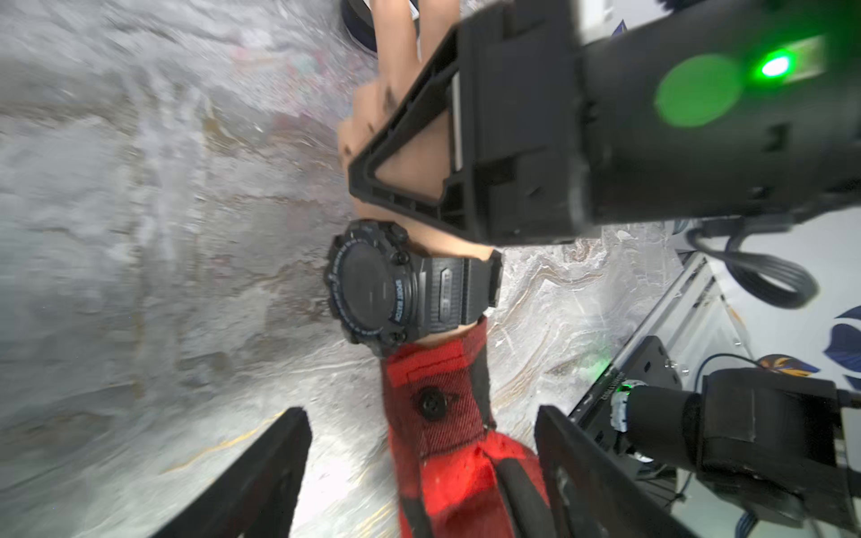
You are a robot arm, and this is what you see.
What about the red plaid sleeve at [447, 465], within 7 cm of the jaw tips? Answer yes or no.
yes

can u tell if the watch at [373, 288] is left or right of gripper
left

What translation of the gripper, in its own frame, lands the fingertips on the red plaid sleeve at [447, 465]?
1.1 cm right, 5.2 cm down and 1.9 cm forward

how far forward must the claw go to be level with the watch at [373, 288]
about 5.9 cm

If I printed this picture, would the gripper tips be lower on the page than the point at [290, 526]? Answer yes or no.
no

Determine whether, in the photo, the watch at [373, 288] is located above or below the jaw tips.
above

